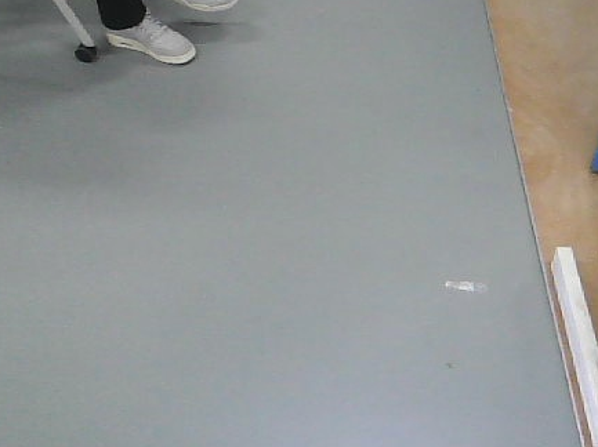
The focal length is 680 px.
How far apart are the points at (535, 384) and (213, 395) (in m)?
0.635
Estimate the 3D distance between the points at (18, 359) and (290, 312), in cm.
54.7
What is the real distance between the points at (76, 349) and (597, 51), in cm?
156.0
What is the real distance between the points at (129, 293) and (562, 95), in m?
1.203
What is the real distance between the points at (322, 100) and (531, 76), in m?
0.587
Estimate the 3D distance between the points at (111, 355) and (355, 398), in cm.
52.0
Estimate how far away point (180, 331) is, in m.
1.429
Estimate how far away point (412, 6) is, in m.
2.157
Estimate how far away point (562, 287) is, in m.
1.407
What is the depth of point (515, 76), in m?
1.904
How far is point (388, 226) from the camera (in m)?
1.580
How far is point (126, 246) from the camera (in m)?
1.575
